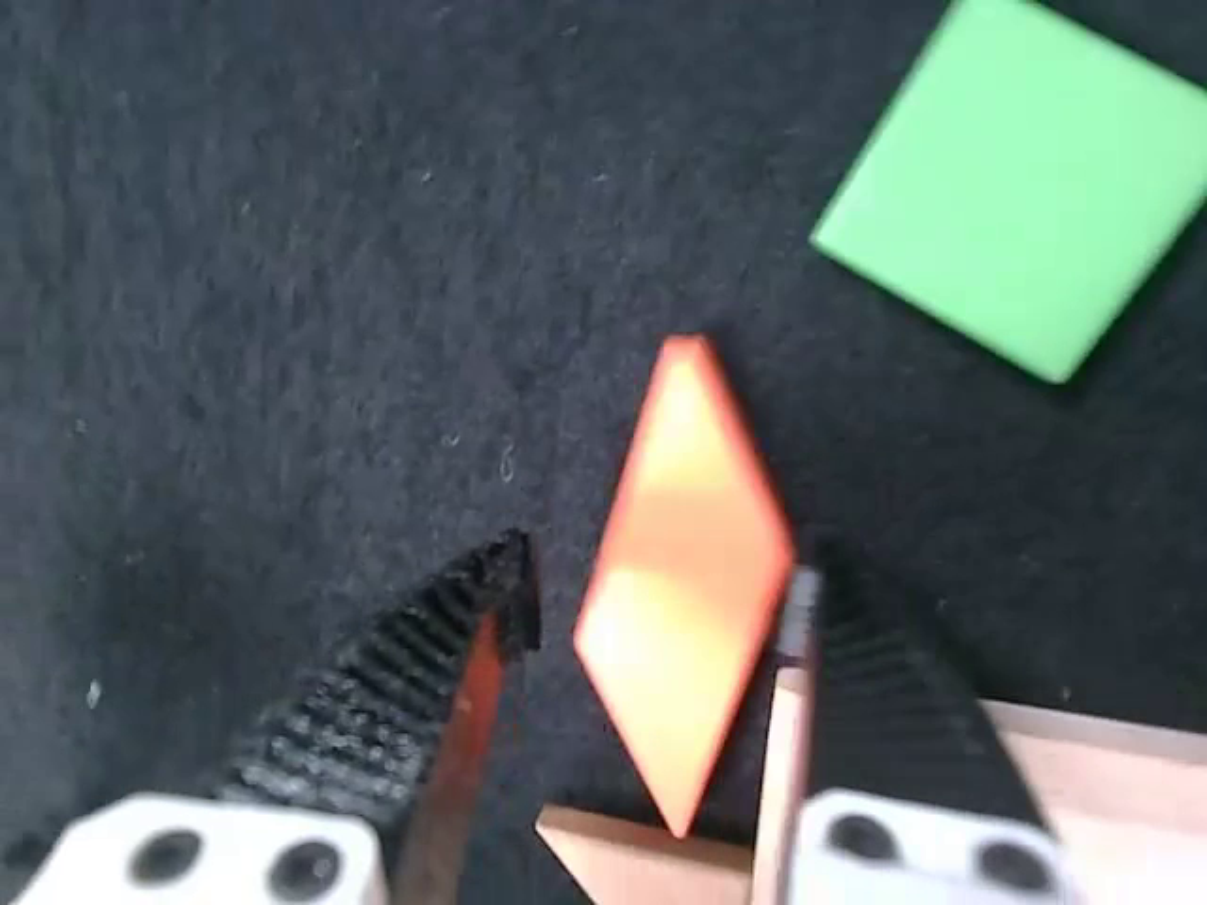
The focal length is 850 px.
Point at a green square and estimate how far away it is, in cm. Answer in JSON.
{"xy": [1028, 174], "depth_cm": 10.8}
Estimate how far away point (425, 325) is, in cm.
14.1
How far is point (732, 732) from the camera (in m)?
0.140
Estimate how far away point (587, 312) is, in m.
0.134
